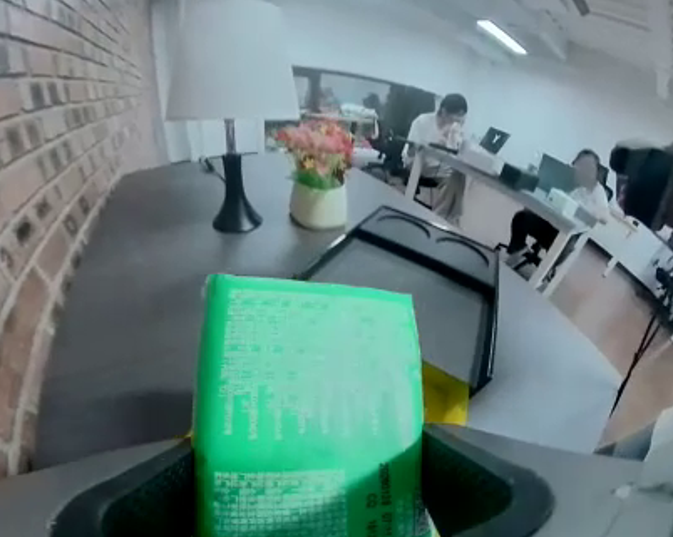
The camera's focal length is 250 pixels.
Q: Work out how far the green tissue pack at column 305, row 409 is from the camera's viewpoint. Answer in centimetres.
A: Roughly 8.6 cm
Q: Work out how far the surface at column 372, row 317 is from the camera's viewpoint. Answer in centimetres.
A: Roughly 11.0 cm
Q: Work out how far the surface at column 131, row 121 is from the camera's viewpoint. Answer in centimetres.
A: Roughly 92.2 cm
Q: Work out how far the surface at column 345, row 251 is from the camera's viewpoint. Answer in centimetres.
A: Roughly 32.4 cm
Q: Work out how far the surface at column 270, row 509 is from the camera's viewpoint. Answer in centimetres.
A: Roughly 6.5 cm
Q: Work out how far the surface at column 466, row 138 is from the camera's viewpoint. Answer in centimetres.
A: Roughly 159.5 cm
